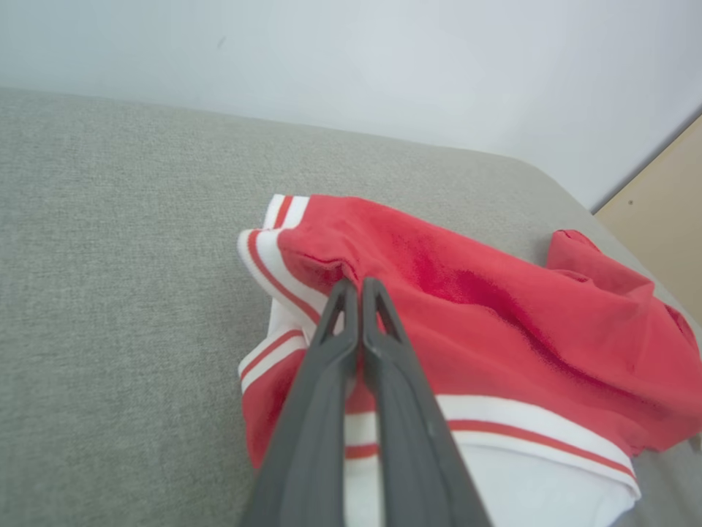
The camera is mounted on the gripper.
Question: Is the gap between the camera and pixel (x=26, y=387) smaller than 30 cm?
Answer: Yes.

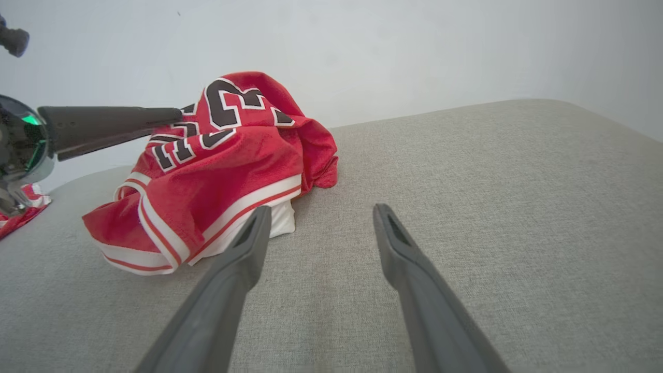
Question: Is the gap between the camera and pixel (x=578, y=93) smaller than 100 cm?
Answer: Yes.

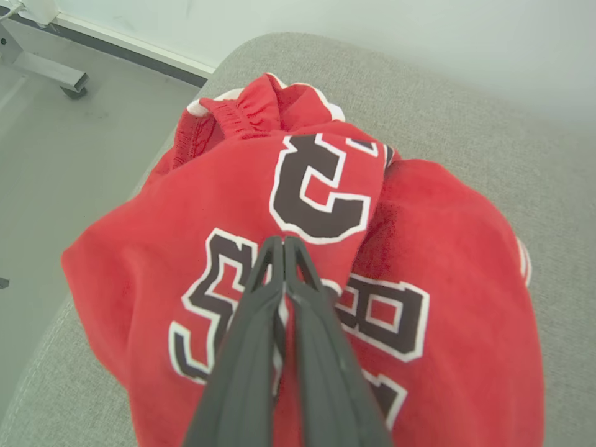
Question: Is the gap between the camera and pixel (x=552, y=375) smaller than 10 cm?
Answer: No.

